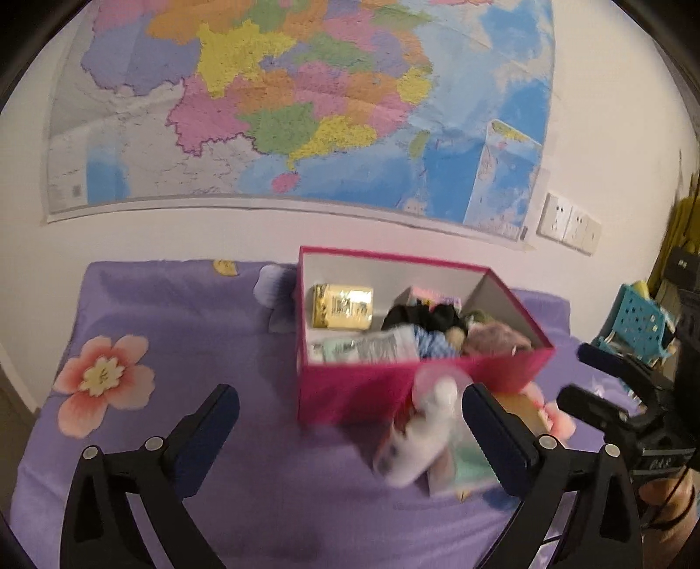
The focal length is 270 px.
[request] Say how far the gold pack located at (344, 307) is from the purple bedsheet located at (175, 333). Measure in inches.
[reply] 9.2
[request] Say how far the large map located at (285, 110) is from the pink box located at (363, 394). Measure in inches.
[reply] 13.4
[request] Say how far the pinkish plush located at (495, 339) is from the blurred white plush toy located at (420, 442). Measure in inches.
[reply] 6.7
[request] What's the distance to the gold pack located at (344, 307) from the camera position, in inches?
[reply] 13.7
[request] Hey, which is nearer the camera, the white pack located at (372, 346) or the pink box?
[reply] pink box
